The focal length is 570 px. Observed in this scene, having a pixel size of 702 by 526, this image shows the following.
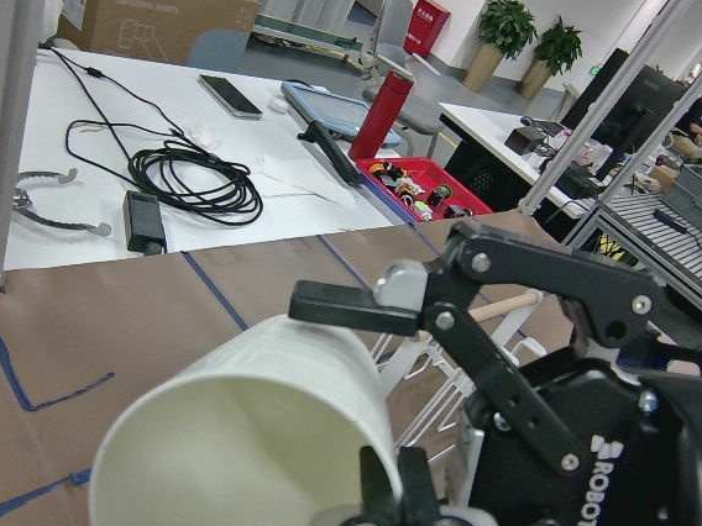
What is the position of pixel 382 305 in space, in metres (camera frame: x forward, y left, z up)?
(0.167, -0.009, -0.012)

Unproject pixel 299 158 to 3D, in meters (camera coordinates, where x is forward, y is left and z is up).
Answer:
(1.248, 0.111, 0.227)

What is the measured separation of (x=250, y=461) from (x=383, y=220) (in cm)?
102.5

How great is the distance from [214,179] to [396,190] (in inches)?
17.32

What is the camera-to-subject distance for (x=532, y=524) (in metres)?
0.17

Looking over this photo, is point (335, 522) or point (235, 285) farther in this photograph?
point (235, 285)

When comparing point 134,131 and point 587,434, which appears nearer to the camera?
point 587,434

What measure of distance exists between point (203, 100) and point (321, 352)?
118.2 cm

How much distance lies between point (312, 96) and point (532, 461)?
1412mm

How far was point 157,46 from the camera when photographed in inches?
109.51

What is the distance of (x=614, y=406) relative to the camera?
16.8 centimetres

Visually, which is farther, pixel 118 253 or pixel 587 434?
pixel 118 253

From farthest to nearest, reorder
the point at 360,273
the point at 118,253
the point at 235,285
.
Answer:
the point at 360,273 > the point at 118,253 > the point at 235,285

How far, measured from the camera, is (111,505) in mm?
156

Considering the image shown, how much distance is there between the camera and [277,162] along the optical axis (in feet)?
3.89

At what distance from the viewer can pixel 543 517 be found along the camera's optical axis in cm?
17.2

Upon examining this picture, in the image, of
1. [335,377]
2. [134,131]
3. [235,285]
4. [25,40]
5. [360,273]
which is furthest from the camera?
[134,131]

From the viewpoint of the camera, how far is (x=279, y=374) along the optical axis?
0.14 meters

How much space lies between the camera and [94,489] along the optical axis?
0.15 metres

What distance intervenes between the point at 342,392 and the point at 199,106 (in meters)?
1.17

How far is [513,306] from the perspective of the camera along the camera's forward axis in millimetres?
595

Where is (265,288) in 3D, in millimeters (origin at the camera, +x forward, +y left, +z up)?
(727, 109, -32)

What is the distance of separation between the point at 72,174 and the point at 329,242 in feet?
1.27
